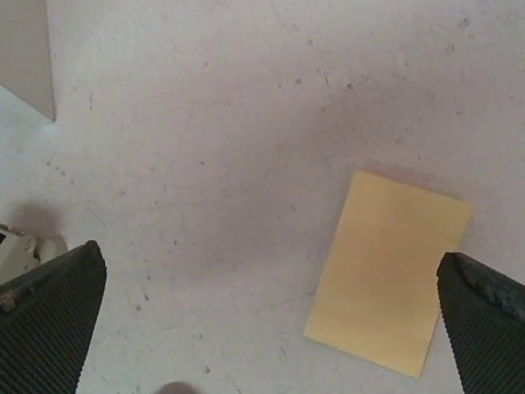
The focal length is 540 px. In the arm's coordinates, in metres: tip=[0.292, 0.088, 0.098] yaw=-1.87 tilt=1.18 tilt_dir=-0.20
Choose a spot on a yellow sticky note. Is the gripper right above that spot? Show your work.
Yellow sticky note: at (375, 311)
Going straight down, the gripper lands at: (317, 297)
Offset right in the image ≈ 0.024 m
Offset up in the image ≈ -0.006 m
Image right, in the arm's axes = (cos(yaw), sin(yaw)) = (cos(-1.87), sin(-1.87)) = (-0.295, -0.956)
Image up, in the arm's axes = (-sin(yaw), cos(yaw)) = (0.956, -0.295)
Move = offset right * image right + offset up * image up = 0.024 * (-0.295, -0.956) + (-0.006) * (0.956, -0.295) = (-0.013, -0.021) m
New position = tip + move = (0.292, 0.088) + (-0.013, -0.021) = (0.279, 0.067) m
Distance to move = sqrt((-0.013)^2 + (-0.021)^2) = 0.025 m
Lined up (within 0.02 m)? 0.025 >= 0.02, so no
